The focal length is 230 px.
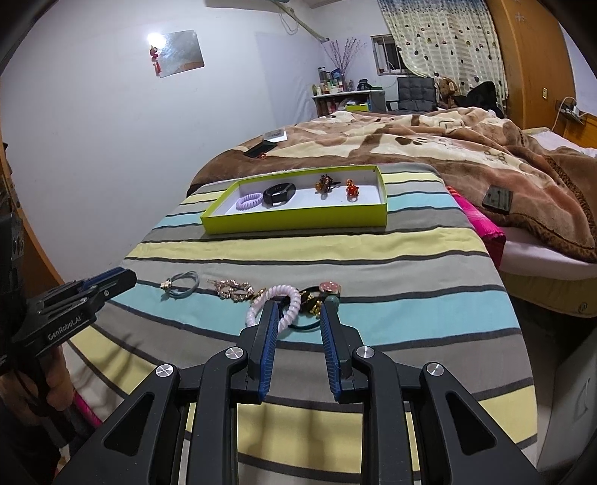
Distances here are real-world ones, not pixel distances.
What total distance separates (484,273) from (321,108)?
2814 millimetres

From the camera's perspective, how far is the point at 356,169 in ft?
1.290

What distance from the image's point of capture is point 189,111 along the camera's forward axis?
1383 mm

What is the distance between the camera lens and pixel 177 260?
12.56 inches

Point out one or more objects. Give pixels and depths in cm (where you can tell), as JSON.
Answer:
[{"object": "pink spiral tie", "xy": [293, 306]}, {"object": "gold clip", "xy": [232, 289], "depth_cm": 24.3}, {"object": "pink cloth", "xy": [482, 223], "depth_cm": 35.6}, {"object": "grey-blue hair tie", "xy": [185, 286]}, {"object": "lime-green tray", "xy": [299, 220], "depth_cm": 30.5}]

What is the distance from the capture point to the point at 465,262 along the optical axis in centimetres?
19.8

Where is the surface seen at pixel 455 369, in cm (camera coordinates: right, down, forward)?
(11.6, 9.1, 12.2)

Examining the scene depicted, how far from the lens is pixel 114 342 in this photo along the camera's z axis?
0.197m

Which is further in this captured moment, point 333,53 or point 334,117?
point 333,53

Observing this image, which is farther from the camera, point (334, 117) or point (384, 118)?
point (334, 117)

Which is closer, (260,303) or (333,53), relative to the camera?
(260,303)

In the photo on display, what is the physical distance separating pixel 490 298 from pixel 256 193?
0.426 meters

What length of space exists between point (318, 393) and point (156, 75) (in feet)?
6.189

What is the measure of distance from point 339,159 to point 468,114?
38.98 inches

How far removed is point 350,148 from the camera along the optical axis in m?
0.832

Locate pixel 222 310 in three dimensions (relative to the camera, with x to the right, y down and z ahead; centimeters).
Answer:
(-7.8, 6.9, 22.2)

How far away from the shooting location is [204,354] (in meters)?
0.178

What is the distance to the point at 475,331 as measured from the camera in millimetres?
139
